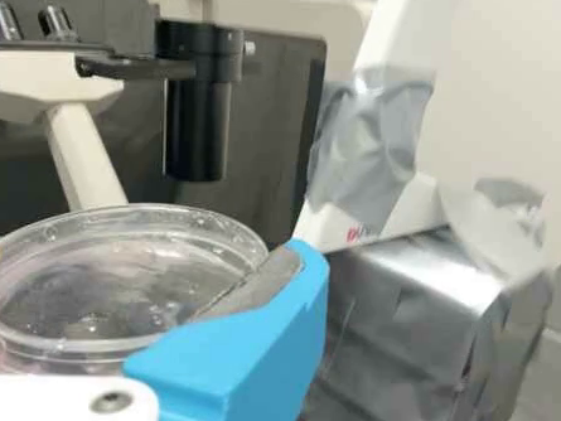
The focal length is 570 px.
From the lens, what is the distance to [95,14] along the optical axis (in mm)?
731

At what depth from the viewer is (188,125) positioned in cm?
36.5

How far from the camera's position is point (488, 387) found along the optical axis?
11.10 inches

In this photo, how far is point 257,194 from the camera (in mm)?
1020

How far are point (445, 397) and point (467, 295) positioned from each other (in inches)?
1.90

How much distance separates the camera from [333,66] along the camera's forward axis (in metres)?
0.275

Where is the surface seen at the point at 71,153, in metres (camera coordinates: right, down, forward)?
(-0.183, -0.050, 0.502)

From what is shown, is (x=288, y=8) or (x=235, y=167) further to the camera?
(x=235, y=167)

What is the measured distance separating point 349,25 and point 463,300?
0.441 ft

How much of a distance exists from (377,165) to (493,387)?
132 millimetres

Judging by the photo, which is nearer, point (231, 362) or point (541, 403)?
point (231, 362)

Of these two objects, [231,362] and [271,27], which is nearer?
[231,362]

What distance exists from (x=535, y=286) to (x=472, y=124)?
64.5 centimetres

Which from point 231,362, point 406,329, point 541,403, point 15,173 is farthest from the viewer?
point 15,173

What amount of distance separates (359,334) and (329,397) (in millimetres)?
44

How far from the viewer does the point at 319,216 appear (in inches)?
10.34

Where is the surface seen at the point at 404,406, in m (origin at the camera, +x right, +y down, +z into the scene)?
(0.058, 0.091, 0.266)

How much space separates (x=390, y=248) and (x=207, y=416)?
218 millimetres

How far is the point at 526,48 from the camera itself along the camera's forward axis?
2.614 feet

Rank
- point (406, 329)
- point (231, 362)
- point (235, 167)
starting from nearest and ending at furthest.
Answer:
point (231, 362)
point (406, 329)
point (235, 167)

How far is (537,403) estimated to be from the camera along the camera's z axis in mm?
411

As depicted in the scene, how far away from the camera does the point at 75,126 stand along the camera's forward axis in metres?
0.510

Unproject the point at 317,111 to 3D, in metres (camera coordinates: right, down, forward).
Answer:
(0.065, -0.177, 1.008)
